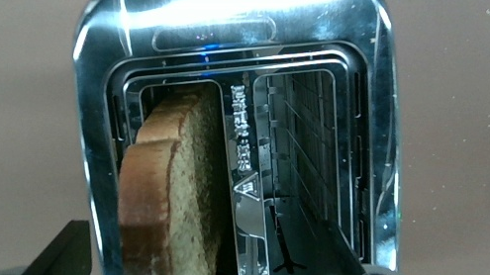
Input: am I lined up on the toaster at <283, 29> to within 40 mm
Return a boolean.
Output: False
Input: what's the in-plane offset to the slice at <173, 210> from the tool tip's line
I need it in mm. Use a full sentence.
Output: The horizontal and vertical correction to target the slice at <173, 210> is 11 mm left and 16 mm up.
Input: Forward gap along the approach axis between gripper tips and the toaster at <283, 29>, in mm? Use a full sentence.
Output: Measured along the approach axis, the fingertips are short of the toaster at <283, 29> by 11 mm.
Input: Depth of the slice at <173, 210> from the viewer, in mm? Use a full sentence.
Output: The image puts the slice at <173, 210> at a depth of 146 mm.
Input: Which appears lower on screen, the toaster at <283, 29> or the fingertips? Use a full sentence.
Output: In the photo, the fingertips appear lower than the toaster at <283, 29>.
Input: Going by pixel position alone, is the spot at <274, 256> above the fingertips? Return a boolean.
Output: False.
